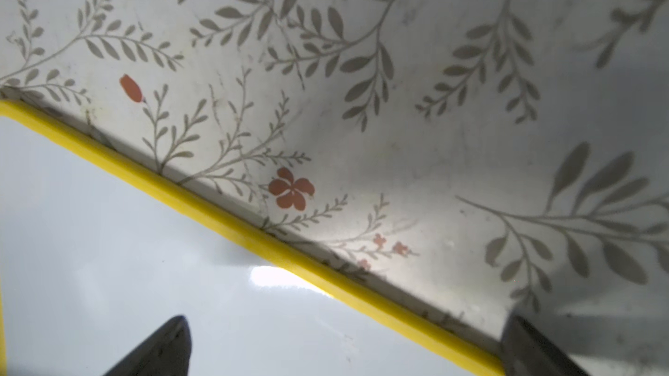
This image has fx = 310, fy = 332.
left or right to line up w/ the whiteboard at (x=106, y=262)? left
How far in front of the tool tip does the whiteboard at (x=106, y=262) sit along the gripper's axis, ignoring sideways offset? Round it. ~0.04 m
